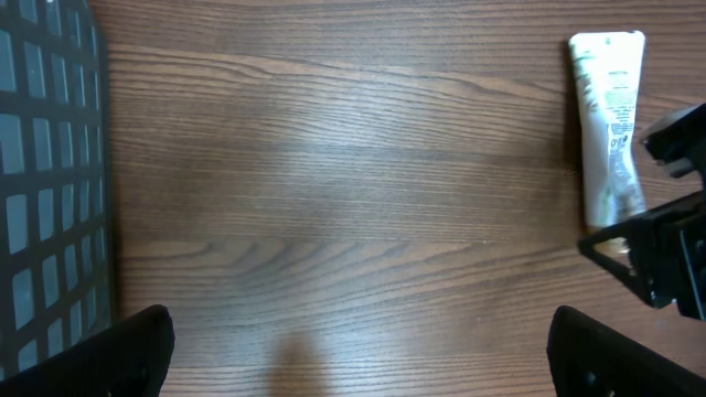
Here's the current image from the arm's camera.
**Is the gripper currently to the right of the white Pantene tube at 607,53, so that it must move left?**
No

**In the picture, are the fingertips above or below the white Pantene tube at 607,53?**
Below

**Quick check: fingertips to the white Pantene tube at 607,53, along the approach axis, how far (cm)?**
Roughly 28.7 cm

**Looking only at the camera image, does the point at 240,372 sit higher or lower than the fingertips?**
Lower

